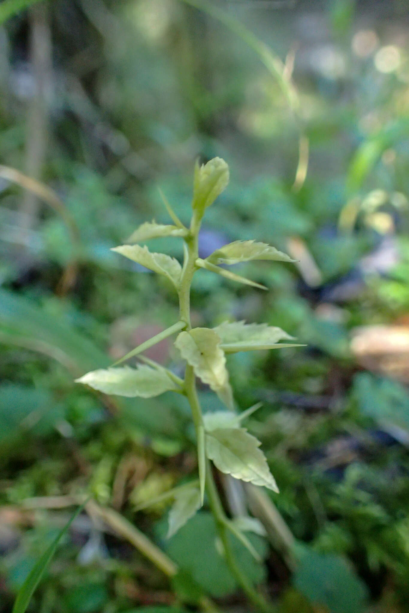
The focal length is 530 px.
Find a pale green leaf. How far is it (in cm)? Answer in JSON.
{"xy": [130, 381], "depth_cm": 12.5}
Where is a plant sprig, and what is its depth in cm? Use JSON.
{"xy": [202, 366], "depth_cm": 11.2}
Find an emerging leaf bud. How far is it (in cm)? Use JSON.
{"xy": [209, 183], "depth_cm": 10.8}
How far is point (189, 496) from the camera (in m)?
0.136
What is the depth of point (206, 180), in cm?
10.8
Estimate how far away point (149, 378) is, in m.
0.128
